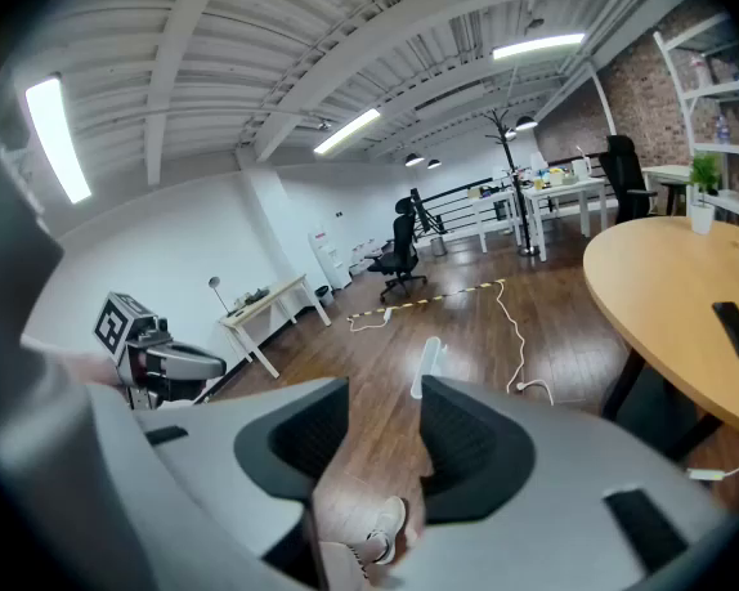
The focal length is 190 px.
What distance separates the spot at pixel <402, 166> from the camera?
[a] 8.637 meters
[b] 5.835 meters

b

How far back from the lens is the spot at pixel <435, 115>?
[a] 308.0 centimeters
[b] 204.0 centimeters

a

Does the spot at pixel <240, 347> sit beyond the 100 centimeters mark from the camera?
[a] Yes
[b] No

a

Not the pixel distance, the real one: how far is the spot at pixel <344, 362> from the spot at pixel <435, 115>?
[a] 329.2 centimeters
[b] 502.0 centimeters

b

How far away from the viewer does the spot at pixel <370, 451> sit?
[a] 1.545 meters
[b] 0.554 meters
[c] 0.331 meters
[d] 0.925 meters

d

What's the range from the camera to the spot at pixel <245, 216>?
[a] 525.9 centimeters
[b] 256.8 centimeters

b

